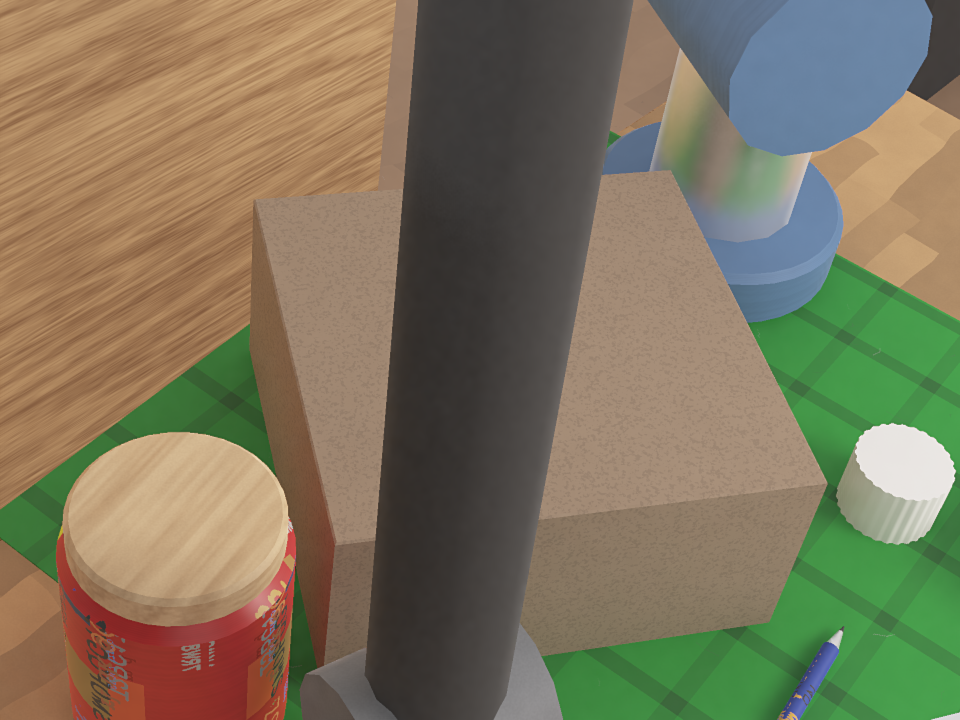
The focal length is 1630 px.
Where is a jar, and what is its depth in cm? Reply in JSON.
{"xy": [177, 583], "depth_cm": 54.3}
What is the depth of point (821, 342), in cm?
84.3
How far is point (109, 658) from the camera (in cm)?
56.1
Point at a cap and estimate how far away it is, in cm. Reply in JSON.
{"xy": [895, 483], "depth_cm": 73.7}
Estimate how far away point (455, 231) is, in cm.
37.4
